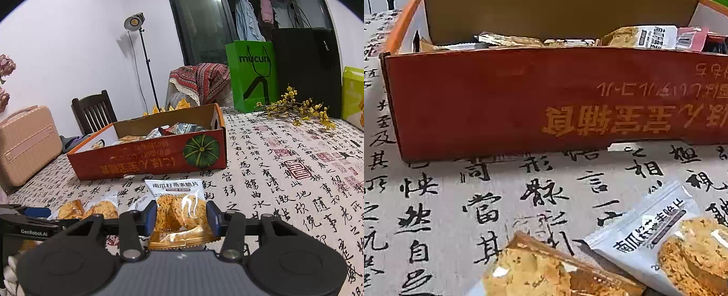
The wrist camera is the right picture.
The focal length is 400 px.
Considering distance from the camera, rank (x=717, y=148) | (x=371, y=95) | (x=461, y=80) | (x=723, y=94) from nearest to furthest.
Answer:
(x=461, y=80) < (x=723, y=94) < (x=717, y=148) < (x=371, y=95)

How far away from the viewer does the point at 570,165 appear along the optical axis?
240 millimetres

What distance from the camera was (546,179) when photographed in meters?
0.23

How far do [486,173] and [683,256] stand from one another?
12.0 cm

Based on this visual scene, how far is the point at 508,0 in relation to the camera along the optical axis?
1.319 feet

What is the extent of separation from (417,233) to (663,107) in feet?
0.54

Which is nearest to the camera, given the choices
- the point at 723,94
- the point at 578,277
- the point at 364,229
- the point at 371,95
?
the point at 578,277

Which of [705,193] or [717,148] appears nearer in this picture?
[705,193]

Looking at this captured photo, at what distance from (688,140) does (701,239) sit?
0.364ft

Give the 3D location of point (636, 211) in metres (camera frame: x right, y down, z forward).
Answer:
(0.045, 0.031, 0.195)

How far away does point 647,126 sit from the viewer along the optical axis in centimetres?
25.1

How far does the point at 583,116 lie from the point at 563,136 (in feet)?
0.06

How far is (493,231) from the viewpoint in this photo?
189 mm

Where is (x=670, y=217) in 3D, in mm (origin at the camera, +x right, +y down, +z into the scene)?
(62, 33, 188)

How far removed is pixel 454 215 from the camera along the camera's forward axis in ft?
0.65

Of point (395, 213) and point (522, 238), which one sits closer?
point (522, 238)

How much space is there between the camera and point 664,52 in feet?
0.72

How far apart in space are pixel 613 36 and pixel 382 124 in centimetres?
19.6

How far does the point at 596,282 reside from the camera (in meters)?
0.15

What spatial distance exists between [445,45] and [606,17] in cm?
17.9

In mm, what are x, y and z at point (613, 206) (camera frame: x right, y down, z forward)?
(36, 30, 210)

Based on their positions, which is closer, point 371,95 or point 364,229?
point 364,229

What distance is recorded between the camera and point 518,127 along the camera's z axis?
234 millimetres
